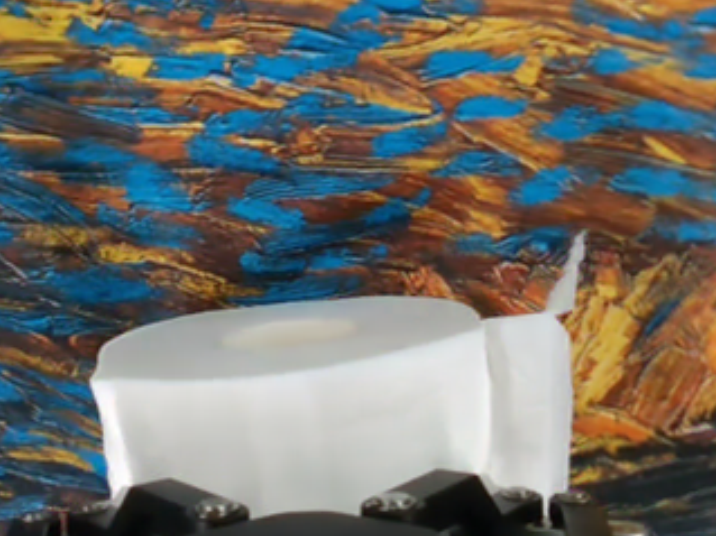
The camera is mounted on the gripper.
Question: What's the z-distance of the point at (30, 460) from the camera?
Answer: 13.4 inches

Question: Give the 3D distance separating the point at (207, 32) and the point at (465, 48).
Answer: 3.2 inches

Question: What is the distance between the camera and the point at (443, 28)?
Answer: 12.6 inches

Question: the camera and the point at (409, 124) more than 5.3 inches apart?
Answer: yes

